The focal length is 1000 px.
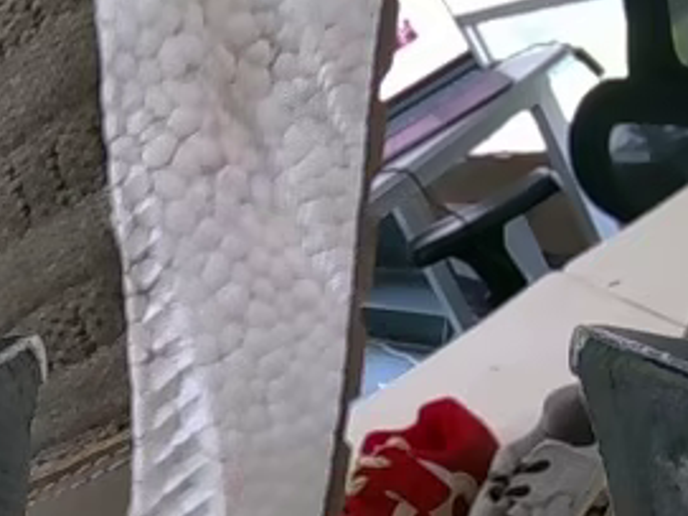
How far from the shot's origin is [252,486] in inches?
4.88

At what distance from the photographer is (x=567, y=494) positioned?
462mm

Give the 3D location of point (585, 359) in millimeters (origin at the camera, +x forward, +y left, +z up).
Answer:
(107, -25, -11)

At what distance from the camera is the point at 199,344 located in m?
0.12

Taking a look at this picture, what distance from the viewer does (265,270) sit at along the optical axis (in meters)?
0.12

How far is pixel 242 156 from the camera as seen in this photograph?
0.12m

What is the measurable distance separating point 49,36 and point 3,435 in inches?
2.52

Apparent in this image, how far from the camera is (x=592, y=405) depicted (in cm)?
10.5

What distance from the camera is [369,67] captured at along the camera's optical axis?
0.12 m

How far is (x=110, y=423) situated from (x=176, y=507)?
0.73 inches

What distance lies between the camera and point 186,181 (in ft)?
0.39

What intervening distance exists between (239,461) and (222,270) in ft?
0.08

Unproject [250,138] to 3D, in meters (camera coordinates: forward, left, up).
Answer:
(0.120, 0.011, 0.014)

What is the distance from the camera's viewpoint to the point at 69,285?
13.6 cm

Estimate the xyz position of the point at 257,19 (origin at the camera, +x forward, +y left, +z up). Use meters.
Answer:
(0.120, 0.010, 0.028)

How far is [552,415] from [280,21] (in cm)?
41.5
